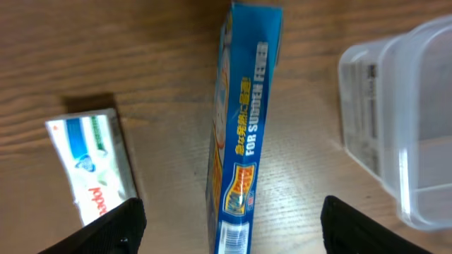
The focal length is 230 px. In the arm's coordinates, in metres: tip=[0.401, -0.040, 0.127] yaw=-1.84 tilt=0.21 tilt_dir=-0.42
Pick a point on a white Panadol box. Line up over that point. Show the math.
White Panadol box: pixel (83, 132)
Spot straight below the gripper: (223, 171)
Gap right in the picture ≈ -0.121 m
Gap up in the picture ≈ 0.002 m
Picture right, in the arm's axes = (cos(yaw), sin(yaw)) = (cos(-1.84), sin(-1.84)) = (-0.266, -0.964)
Picture up, in the arm's axes = (-sin(yaw), cos(yaw)) = (0.964, -0.266)
Move = gap right × picture right + gap up × picture up = -0.121 × (-0.266, -0.964) + 0.002 × (0.964, -0.266) = (0.034, 0.116) m
Goal = tip + move = (0.401, -0.040) + (0.034, 0.116) = (0.435, 0.076) m
Length of the move = √(0.034² + 0.116²) = 0.121 m
Lined up already (within 0.02 m)? 0.121 ≥ 0.02, so no
